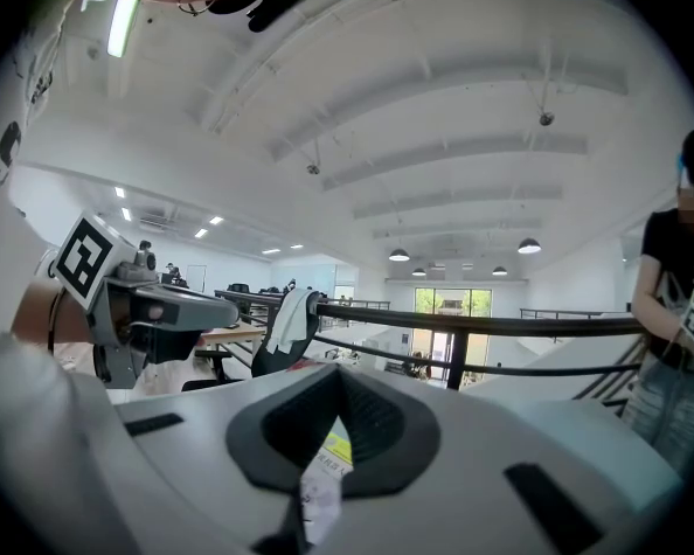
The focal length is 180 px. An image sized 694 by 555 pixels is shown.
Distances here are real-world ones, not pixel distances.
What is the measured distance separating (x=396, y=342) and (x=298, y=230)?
19.359 ft

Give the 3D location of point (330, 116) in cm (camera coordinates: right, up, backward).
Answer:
(-23.9, 234.6, -204.6)

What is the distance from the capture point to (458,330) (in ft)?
2.313

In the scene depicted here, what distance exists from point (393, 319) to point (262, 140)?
3423 mm

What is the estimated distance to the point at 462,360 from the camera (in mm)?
678

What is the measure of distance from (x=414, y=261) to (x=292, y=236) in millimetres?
4427

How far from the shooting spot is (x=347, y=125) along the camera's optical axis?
2296mm

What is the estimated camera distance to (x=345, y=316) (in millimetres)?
1012

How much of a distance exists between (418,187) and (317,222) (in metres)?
2.497

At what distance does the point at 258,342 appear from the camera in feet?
4.137

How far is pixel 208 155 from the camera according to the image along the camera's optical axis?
2.037m

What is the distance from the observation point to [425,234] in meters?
4.980

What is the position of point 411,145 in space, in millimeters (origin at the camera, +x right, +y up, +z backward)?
(1150, 2342, -2618)

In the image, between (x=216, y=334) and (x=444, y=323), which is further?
(x=216, y=334)

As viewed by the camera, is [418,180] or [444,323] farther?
[418,180]

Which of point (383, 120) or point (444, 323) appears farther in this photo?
point (383, 120)

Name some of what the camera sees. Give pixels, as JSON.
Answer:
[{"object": "book", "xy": [323, 479]}]

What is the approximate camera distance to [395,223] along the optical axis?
16.555 ft
